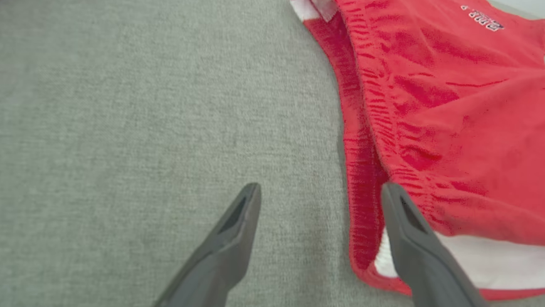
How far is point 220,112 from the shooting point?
0.156 metres

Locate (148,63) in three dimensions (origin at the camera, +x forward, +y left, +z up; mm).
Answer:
(165, 62, 45)

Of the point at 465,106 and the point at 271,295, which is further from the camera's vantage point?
the point at 465,106

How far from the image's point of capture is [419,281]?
0.231 feet

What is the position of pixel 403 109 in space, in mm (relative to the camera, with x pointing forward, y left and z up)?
(157, -70, 24)

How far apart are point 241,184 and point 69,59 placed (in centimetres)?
10.3

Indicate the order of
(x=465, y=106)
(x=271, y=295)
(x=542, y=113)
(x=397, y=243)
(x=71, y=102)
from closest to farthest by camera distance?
1. (x=397, y=243)
2. (x=271, y=295)
3. (x=71, y=102)
4. (x=465, y=106)
5. (x=542, y=113)

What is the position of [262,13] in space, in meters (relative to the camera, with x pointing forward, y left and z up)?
(0.207, 0.006, 0.092)

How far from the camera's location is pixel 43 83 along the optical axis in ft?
0.490

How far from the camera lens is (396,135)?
14.5 cm

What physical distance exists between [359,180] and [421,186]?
2.9cm

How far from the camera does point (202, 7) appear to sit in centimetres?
19.9

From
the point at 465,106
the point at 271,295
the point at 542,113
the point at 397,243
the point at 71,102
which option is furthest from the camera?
the point at 542,113

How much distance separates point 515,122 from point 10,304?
0.884ft

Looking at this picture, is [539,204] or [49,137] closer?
[49,137]

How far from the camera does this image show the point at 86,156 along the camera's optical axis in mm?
134

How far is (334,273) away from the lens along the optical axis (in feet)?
0.407

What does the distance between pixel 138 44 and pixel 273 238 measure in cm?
12.3

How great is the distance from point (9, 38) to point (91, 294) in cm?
13.2

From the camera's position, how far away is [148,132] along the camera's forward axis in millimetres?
144

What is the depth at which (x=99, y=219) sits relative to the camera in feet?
0.404

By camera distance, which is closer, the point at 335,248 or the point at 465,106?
the point at 335,248

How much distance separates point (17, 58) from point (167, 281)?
126mm
